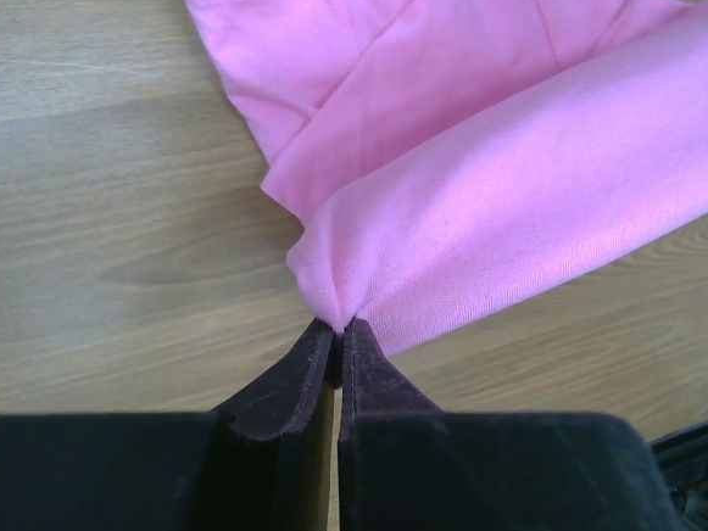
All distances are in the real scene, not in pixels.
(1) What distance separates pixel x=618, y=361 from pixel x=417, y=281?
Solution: 314 mm
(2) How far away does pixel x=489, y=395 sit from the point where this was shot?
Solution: 342 mm
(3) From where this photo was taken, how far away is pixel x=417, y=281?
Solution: 138 mm
